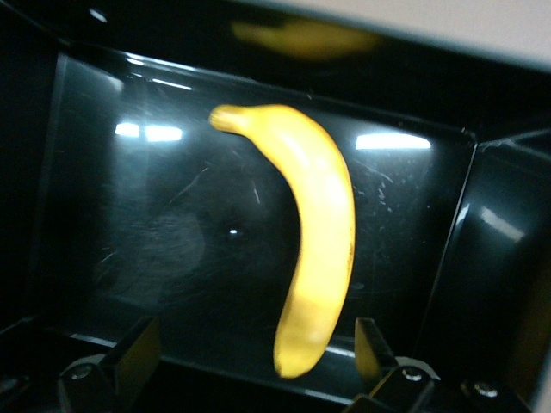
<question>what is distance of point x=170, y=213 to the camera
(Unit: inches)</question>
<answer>9.6 in</answer>
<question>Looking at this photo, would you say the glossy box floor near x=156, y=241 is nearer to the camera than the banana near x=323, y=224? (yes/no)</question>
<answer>no</answer>
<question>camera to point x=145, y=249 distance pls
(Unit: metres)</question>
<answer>0.247 m</answer>
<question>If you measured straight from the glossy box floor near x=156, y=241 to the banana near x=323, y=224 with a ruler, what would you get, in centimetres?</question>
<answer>12.7 cm</answer>
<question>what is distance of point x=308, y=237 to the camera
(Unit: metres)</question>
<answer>0.203 m</answer>
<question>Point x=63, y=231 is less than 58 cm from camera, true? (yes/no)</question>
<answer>yes</answer>
